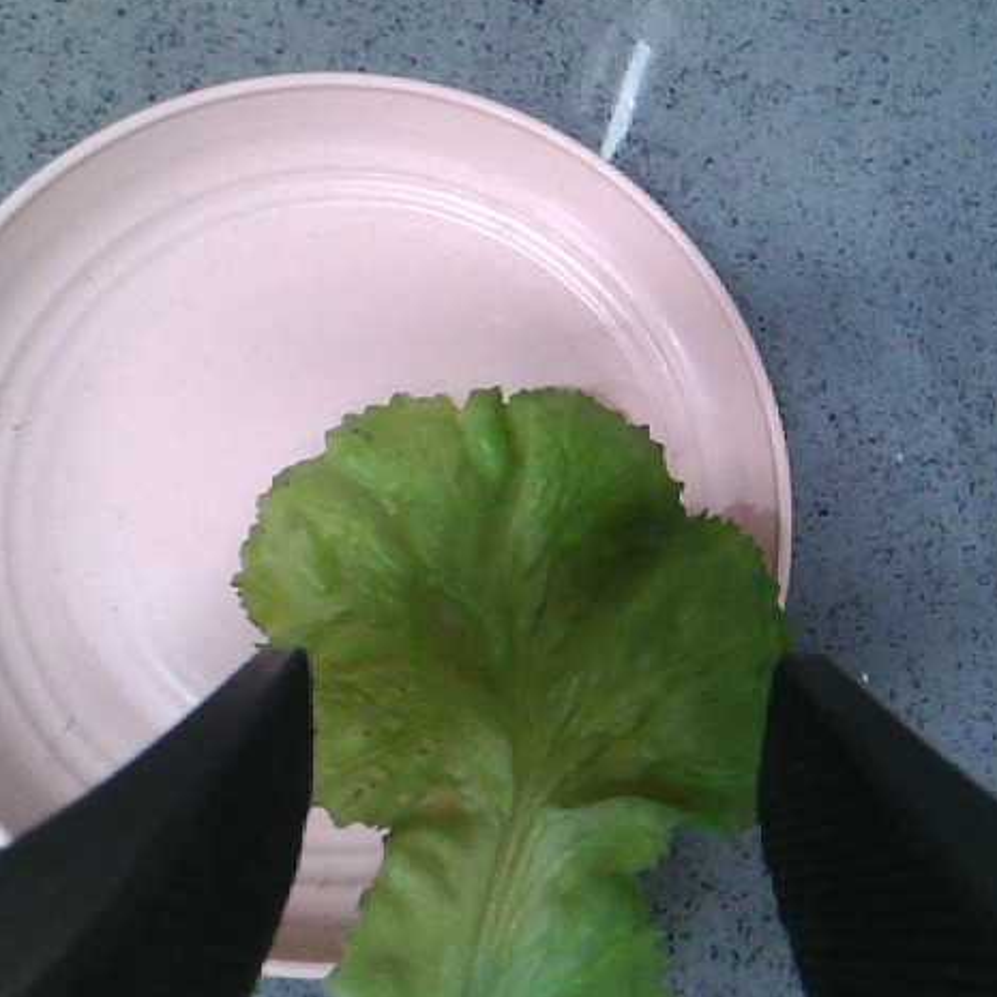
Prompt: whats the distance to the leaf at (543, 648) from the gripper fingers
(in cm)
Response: roughly 9.5 cm

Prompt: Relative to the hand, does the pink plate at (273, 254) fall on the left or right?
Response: left

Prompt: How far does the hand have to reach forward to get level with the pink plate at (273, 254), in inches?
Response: roughly 6.2 in

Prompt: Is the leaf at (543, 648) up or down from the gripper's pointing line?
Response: down

